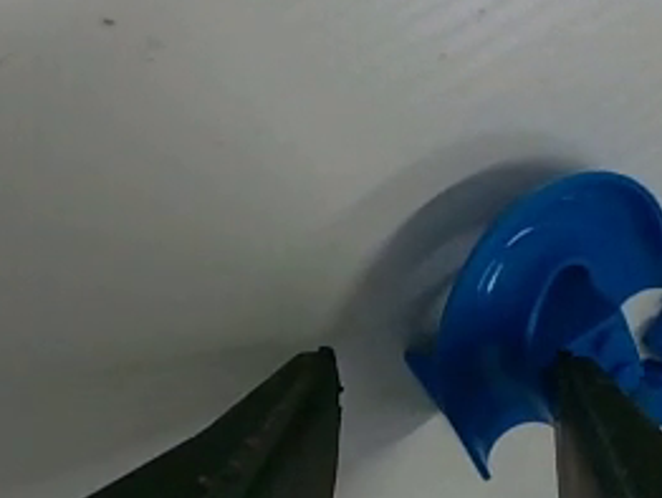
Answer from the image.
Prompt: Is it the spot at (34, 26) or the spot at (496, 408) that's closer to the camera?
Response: The spot at (34, 26)

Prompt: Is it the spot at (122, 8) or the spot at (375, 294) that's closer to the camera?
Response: The spot at (122, 8)

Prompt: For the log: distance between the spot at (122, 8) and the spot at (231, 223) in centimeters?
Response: 3.2 centimetres

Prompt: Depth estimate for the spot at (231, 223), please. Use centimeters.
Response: 13.9 centimetres

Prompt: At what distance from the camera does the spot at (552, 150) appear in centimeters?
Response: 15.0 centimetres

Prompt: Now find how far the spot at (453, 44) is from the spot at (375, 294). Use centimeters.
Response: 4.0 centimetres

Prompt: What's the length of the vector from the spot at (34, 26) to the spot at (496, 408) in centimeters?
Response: 8.3 centimetres

